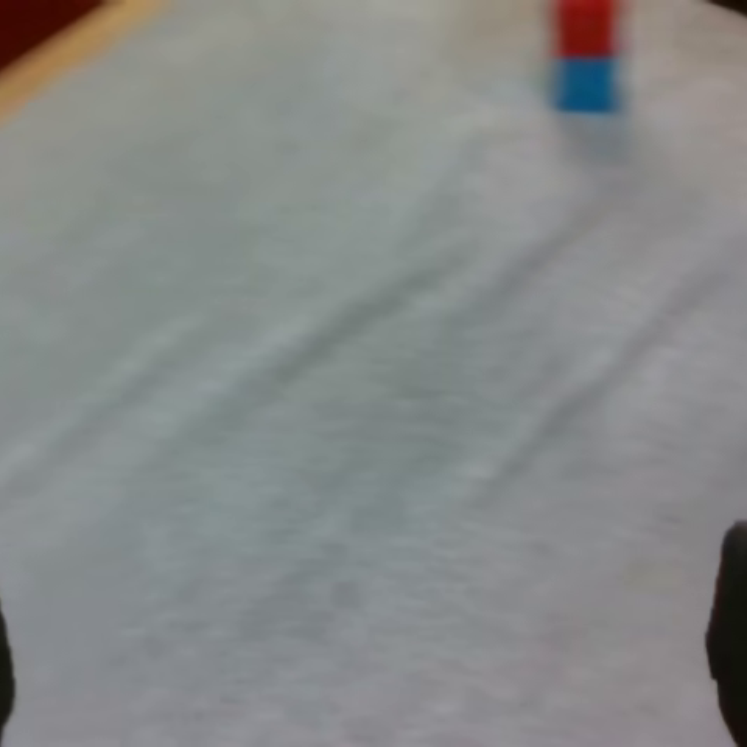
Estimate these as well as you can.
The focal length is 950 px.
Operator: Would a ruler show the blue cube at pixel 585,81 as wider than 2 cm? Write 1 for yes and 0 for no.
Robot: 1
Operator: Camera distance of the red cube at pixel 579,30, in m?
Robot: Depth: 0.562 m.
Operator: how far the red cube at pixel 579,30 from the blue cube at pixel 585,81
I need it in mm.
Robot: Roughly 35 mm in a straight line.
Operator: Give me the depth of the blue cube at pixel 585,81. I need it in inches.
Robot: I'd estimate 23.1 in.
